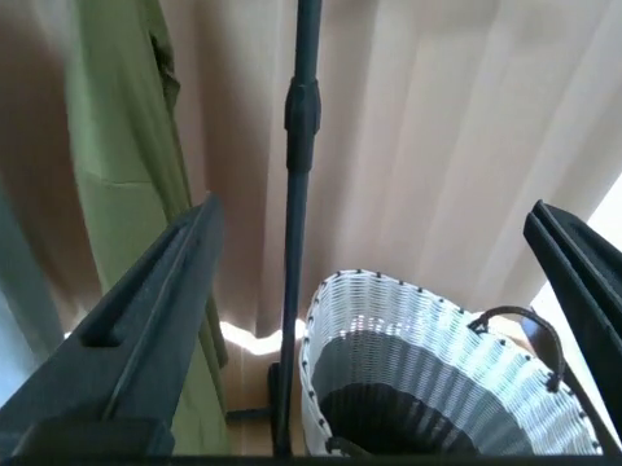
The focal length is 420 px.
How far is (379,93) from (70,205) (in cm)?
54.6

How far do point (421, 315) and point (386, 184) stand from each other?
0.293 meters

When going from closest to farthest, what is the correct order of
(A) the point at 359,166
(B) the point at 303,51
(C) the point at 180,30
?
(B) the point at 303,51, (C) the point at 180,30, (A) the point at 359,166

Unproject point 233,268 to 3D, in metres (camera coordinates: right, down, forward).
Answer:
(-0.162, 0.077, 0.928)

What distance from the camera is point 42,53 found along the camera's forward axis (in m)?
0.564

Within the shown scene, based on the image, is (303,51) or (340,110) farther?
(340,110)

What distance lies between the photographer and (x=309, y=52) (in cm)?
34.8

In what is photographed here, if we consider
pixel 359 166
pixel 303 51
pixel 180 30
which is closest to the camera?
pixel 303 51

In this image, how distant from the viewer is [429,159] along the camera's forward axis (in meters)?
0.822

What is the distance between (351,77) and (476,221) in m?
0.466

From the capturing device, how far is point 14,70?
0.569 metres

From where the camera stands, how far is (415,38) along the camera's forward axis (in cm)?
66.7

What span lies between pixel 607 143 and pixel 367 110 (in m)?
0.488

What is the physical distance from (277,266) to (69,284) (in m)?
0.403

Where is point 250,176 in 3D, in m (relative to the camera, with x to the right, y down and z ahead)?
(-0.106, -0.102, 0.780)

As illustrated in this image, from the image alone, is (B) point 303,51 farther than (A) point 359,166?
No

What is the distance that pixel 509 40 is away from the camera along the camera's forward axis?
0.680 meters

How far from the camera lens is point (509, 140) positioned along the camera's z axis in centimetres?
80.2

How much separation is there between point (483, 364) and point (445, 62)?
0.503 m

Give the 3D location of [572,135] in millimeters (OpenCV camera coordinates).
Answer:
(513, -192, 783)

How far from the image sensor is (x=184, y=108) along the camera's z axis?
663 mm

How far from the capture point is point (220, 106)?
0.673 metres
